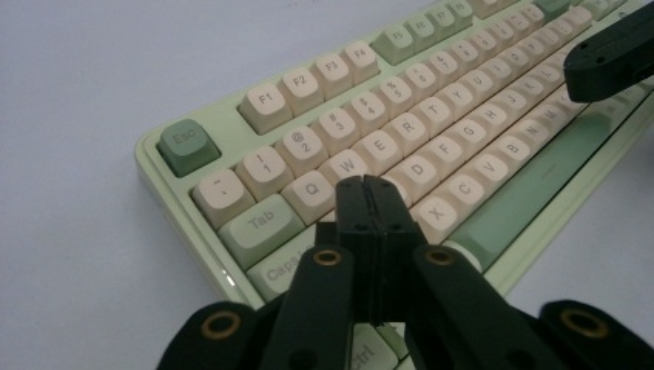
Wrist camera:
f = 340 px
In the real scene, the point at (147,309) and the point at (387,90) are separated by 137 mm, point to point.
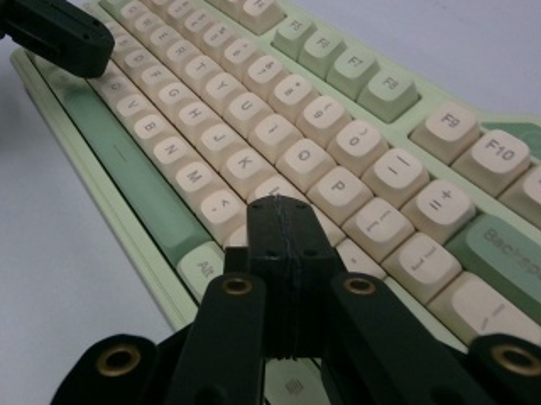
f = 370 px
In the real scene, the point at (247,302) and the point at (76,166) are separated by 137 mm, point to point.
